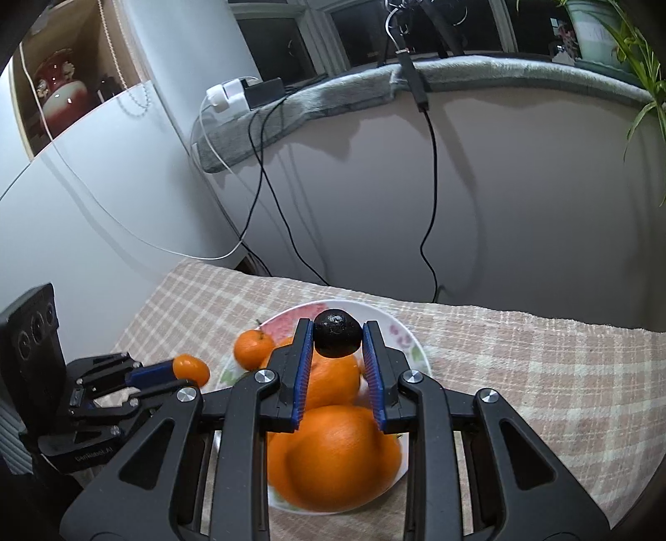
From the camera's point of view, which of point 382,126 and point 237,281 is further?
point 237,281

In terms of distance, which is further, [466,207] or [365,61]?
[365,61]

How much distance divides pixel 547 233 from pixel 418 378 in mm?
310

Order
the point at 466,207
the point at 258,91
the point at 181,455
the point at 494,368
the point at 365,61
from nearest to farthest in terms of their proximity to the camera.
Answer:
the point at 181,455
the point at 494,368
the point at 466,207
the point at 258,91
the point at 365,61

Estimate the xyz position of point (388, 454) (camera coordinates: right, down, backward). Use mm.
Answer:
(25, 88, -93)

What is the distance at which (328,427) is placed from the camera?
4.06 inches

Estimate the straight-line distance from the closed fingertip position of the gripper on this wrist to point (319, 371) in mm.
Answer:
38

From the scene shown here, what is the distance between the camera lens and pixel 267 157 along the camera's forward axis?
1.265 feet

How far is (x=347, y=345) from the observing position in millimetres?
114

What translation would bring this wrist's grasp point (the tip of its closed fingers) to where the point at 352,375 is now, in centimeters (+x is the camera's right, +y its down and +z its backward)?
(1.1, 3.6, -2.8)

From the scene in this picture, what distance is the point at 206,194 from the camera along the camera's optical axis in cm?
52.5

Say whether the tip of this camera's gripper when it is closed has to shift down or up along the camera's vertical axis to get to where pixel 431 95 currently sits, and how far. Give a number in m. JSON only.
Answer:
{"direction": "up", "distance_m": 0.212}

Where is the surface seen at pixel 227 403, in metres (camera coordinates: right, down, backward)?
(-0.034, 0.044, -0.067)

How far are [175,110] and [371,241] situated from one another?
1.638 feet

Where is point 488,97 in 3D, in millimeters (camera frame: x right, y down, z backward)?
(153, -166, -182)

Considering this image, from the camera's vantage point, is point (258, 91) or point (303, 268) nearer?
point (258, 91)

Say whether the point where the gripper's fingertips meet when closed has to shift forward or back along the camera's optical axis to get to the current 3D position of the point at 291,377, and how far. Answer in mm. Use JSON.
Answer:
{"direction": "back", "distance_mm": 51}

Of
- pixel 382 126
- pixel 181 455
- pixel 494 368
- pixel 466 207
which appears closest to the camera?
pixel 181 455

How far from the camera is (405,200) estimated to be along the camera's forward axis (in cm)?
33.1

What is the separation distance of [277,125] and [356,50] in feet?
2.740

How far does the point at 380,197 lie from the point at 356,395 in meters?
0.268

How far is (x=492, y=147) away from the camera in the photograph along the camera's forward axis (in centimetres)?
21.9

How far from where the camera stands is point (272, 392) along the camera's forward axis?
73 millimetres

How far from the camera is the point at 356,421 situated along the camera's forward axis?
0.105 meters

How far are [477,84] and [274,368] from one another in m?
0.281

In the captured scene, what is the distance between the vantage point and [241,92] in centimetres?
33.9

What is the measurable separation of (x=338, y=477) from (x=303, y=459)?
1.9cm
